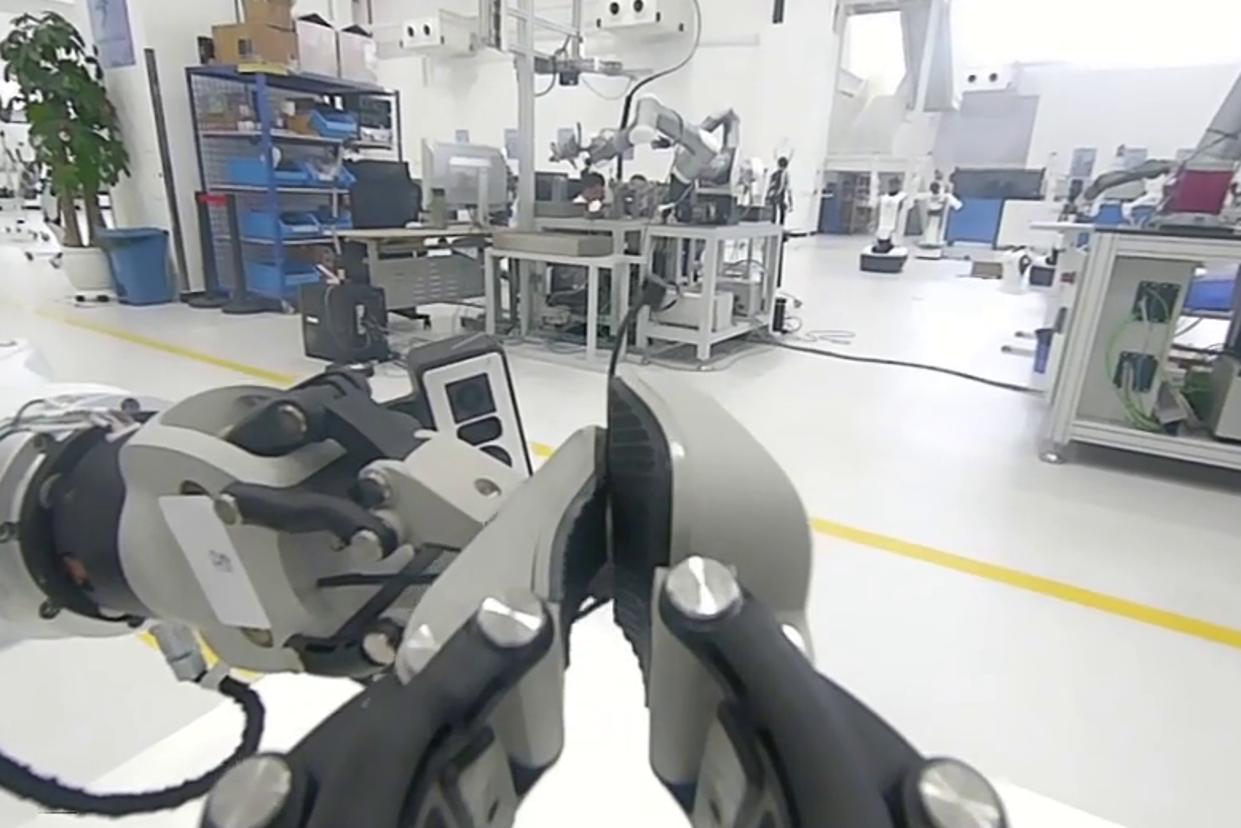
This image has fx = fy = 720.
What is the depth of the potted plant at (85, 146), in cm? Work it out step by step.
True size ≈ 50.2 cm
Edges: (38, 161), (122, 135)
Apparent size = √((122 − 38)² + (161 − 135)²) = 88 px
Distance from the camera = focal length × true size ÷ apparent size = 720 × 50.2 ÷ 88 = 410.7 cm
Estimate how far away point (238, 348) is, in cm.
375.1
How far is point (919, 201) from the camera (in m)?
6.371
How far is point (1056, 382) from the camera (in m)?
2.758
